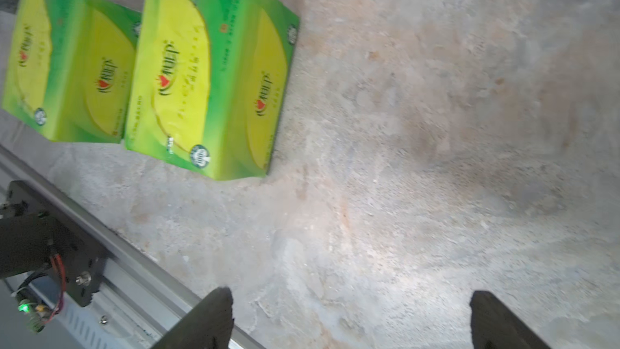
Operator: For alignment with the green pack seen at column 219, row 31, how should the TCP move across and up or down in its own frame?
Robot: Shift 9.6 cm to the left and 6.8 cm up.
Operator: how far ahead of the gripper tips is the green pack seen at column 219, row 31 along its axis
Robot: 14.6 cm ahead.
